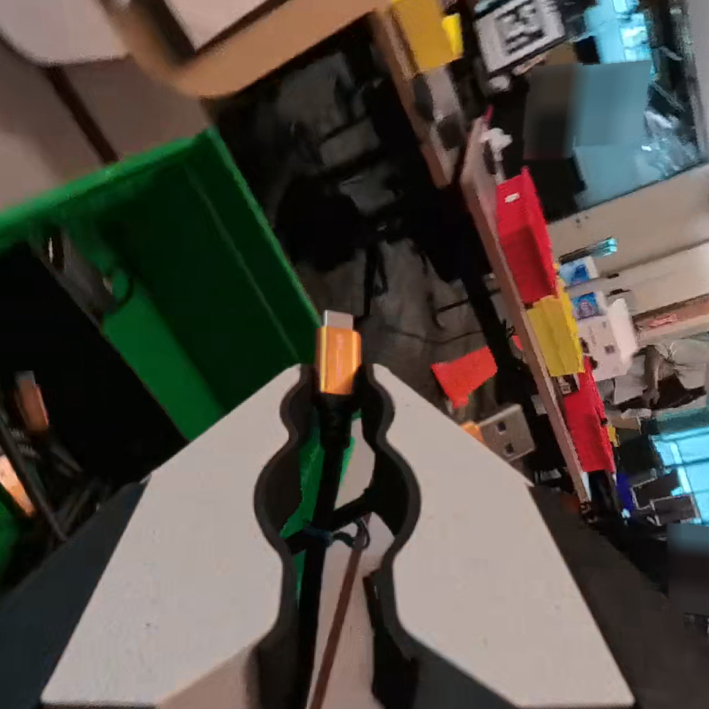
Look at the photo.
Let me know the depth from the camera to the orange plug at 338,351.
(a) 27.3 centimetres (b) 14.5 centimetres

(b) 14.5 centimetres

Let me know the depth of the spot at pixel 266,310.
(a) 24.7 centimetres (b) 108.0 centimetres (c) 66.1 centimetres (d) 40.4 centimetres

(d) 40.4 centimetres

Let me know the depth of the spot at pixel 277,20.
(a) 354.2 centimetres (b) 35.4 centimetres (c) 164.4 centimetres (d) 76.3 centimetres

(b) 35.4 centimetres

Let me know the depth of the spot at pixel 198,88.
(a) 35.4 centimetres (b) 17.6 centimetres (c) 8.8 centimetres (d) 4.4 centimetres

(a) 35.4 centimetres

